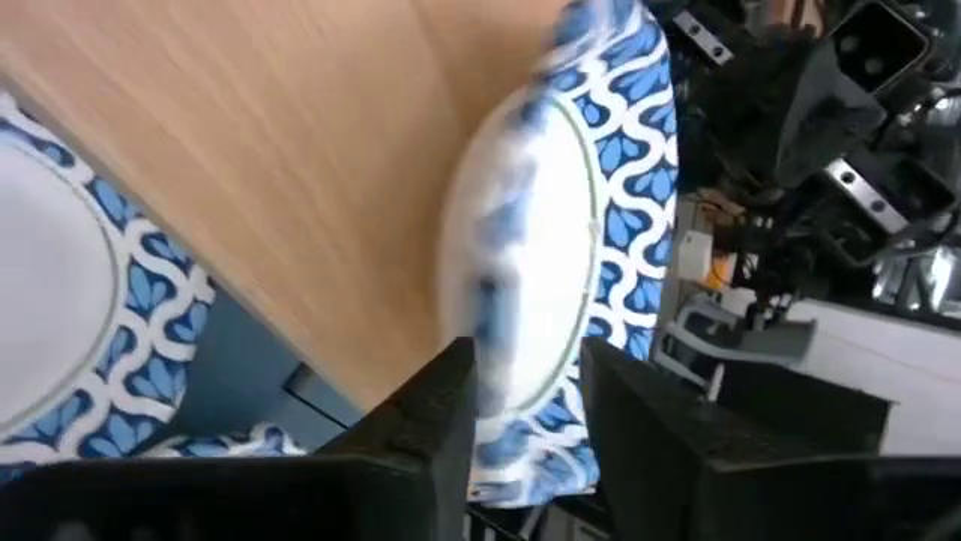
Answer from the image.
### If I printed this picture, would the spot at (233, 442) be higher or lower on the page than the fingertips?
lower

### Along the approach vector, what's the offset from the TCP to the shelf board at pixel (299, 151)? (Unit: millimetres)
27mm

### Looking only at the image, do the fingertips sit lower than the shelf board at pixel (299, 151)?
yes

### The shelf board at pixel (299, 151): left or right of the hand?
left

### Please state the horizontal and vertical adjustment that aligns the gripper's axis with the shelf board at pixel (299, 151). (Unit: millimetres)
left 56mm and up 43mm

